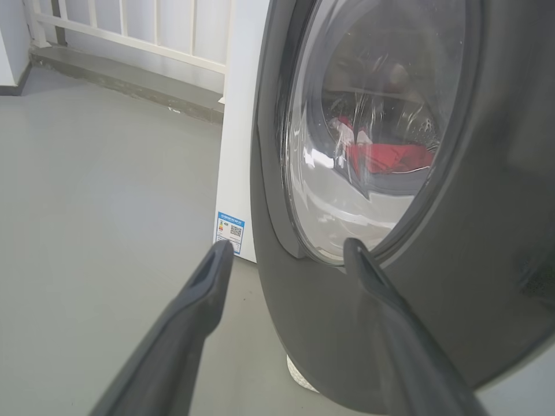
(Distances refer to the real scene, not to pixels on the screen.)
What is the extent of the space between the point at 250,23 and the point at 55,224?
2.220 ft

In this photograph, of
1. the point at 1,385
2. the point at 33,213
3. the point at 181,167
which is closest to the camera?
the point at 1,385

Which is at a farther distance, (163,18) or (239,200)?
(163,18)

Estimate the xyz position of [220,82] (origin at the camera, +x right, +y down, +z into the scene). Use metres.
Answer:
(-0.287, -0.635, 1.467)

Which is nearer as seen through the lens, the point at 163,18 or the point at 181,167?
the point at 181,167

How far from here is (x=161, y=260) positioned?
2.285ft

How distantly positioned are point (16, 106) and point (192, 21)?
0.841 meters

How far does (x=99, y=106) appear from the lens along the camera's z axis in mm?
1358

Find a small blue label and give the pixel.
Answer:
(230,232)

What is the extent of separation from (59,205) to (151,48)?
967mm

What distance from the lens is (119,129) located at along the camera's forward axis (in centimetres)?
121.9

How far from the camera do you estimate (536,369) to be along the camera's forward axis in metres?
0.637

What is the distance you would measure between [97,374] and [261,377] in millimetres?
284

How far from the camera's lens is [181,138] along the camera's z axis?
49.71 inches

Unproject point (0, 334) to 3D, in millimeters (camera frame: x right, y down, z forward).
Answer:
(-497, 227, 487)

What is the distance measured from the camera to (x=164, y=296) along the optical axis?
24.34 inches

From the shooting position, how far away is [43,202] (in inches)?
30.67

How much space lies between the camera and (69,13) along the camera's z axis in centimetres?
142.1
